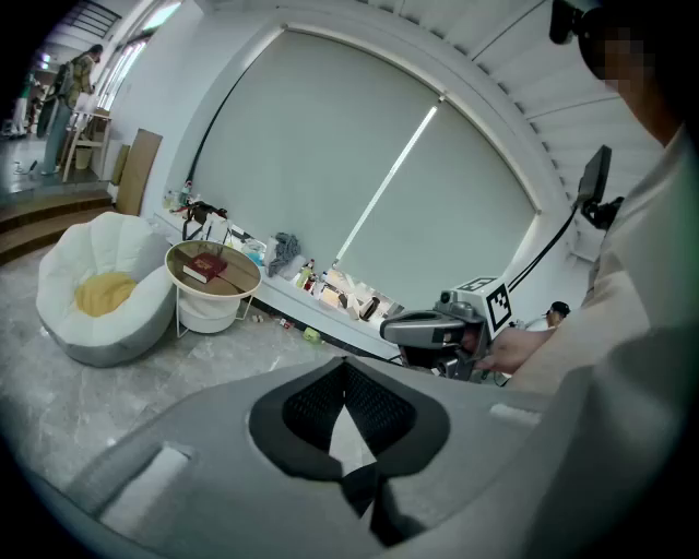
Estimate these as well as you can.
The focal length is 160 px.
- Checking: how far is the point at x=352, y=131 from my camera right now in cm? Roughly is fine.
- 105cm
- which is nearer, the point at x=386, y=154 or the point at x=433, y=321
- the point at x=433, y=321
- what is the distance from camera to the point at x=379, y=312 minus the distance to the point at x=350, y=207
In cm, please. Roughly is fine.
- 30cm
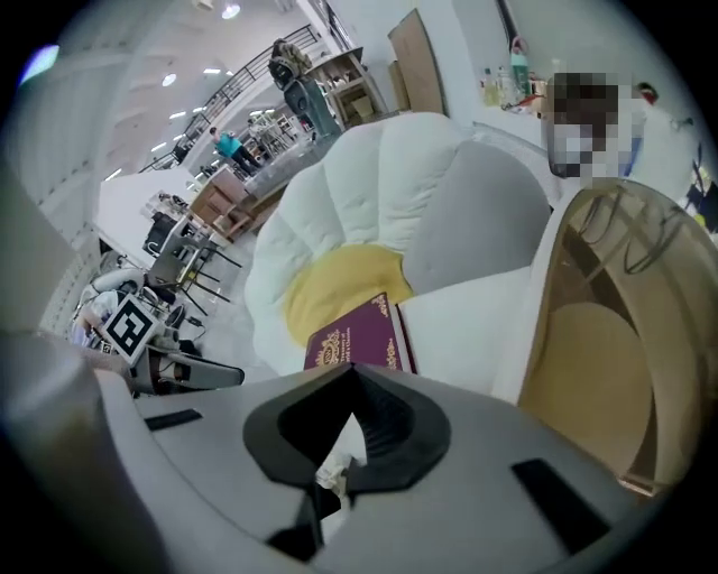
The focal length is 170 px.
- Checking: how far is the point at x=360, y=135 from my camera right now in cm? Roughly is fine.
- 42cm
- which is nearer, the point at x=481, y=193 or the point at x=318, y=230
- the point at x=481, y=193
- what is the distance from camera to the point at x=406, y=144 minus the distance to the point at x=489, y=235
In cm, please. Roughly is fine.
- 12cm
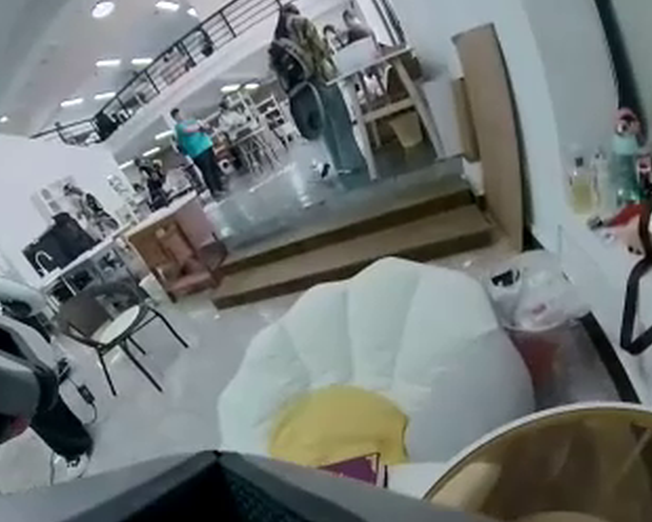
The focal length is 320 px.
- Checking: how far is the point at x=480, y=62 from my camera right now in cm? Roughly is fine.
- 140cm
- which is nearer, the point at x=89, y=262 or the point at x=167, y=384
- the point at x=167, y=384
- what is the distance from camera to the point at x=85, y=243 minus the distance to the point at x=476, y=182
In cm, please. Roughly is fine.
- 130cm
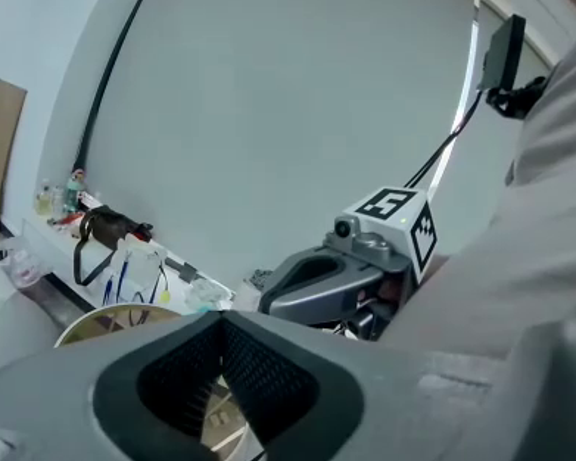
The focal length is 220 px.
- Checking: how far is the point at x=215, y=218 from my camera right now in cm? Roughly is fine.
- 96cm
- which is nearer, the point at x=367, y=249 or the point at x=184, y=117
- the point at x=367, y=249
